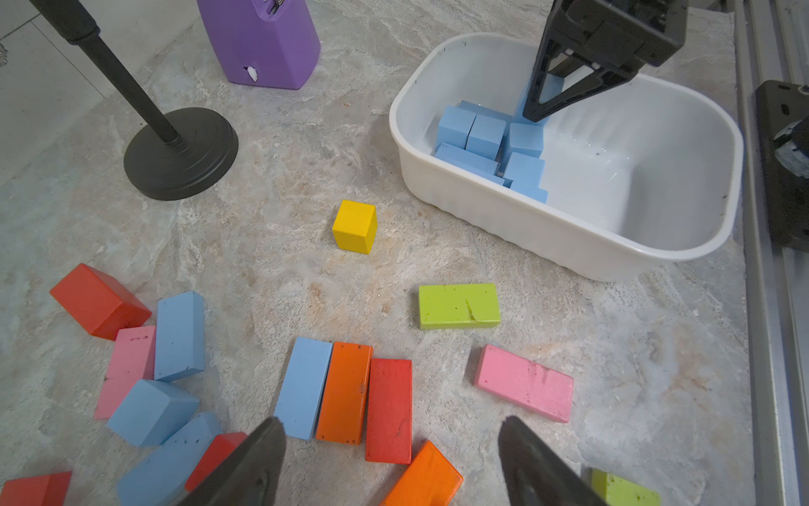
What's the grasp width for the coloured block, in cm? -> About 2.9 centimetres
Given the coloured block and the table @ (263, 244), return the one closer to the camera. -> The coloured block
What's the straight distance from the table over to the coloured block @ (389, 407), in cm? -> About 17.1 centimetres
